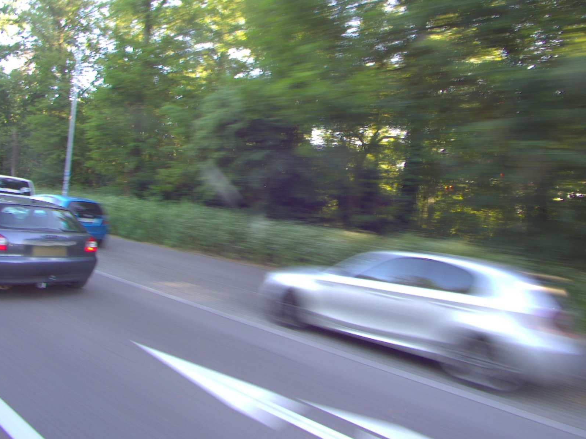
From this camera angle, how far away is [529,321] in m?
3.88

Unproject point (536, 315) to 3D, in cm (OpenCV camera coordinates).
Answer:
(264, 101, 383)

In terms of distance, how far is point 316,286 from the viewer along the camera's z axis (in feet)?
17.2

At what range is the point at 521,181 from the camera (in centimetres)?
647

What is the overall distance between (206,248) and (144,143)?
10.4 metres

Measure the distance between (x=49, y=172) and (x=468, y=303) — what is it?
98.5 ft

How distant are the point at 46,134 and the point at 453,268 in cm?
3198

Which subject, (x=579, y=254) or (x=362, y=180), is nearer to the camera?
(x=579, y=254)

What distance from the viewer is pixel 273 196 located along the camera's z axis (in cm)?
1271

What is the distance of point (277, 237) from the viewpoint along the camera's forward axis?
11386 mm

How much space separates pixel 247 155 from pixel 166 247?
15.0 ft

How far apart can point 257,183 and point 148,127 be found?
49.0 ft

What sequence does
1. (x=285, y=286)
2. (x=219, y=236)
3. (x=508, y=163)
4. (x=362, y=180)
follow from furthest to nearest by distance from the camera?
(x=362, y=180), (x=219, y=236), (x=508, y=163), (x=285, y=286)

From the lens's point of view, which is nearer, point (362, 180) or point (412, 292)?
point (412, 292)

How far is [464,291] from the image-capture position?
4.23 m

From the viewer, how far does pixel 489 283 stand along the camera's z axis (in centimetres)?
412

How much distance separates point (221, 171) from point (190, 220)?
226 cm

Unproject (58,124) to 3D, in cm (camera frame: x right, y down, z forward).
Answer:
(-1599, -620, 2515)

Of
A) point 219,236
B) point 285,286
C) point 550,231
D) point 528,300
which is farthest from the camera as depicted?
point 219,236

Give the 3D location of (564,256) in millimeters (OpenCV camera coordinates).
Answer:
(5806, 771, 7582)

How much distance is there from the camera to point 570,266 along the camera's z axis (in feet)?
25.2

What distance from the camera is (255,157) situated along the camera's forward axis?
440 inches

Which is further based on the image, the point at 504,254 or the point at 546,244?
the point at 504,254
